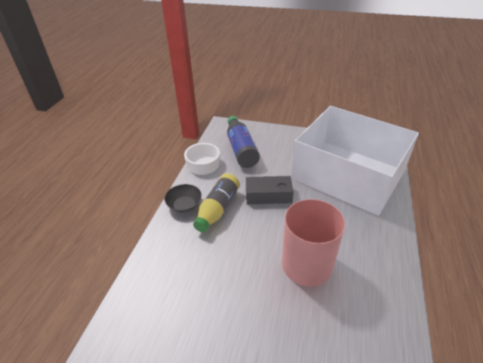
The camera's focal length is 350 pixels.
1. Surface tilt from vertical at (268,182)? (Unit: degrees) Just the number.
90
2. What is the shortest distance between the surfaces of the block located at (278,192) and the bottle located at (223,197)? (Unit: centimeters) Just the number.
1.3
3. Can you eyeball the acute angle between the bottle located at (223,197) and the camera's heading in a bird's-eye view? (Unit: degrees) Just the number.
24
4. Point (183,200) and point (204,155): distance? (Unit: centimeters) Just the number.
16.3
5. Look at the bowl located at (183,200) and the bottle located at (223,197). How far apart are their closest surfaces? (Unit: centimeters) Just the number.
1.0
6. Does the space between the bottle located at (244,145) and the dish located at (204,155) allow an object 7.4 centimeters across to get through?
No
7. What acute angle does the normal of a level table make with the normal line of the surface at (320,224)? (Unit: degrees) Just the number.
89
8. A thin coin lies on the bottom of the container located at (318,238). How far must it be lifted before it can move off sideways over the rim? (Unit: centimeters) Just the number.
11.8
